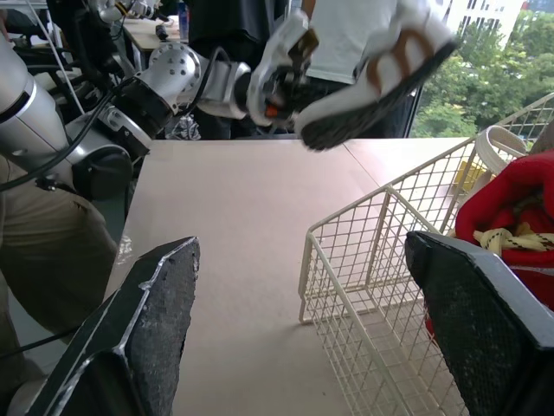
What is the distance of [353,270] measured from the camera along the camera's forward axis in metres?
0.376

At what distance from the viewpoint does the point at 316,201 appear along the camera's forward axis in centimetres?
49.4

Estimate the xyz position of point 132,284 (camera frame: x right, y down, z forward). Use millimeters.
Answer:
(-30, 16, 71)

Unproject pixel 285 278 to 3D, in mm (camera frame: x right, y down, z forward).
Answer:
(8, 74, 364)

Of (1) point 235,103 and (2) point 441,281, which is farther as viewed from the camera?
(1) point 235,103

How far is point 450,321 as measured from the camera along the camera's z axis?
0.080 meters

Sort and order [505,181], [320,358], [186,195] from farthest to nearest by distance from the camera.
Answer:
[186,195] > [320,358] > [505,181]

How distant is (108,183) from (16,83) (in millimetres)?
112

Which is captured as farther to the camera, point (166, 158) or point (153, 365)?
point (166, 158)

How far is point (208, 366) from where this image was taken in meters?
0.278

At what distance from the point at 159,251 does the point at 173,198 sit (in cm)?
41.6

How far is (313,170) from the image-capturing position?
57.9 cm

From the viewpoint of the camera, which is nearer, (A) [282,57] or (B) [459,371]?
(B) [459,371]

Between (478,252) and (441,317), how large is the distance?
19mm

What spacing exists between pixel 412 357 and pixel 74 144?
0.361 metres

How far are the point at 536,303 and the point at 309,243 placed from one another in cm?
19.7

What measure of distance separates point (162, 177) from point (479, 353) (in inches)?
20.79

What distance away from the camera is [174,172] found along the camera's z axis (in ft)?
1.807

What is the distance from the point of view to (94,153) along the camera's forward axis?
1.067 ft

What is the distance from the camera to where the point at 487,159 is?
22.1cm

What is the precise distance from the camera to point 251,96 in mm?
355

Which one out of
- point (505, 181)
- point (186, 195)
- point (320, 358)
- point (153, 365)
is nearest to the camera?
point (153, 365)

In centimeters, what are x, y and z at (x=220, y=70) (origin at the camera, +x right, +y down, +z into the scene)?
(-6.5, -15.8, 38.2)
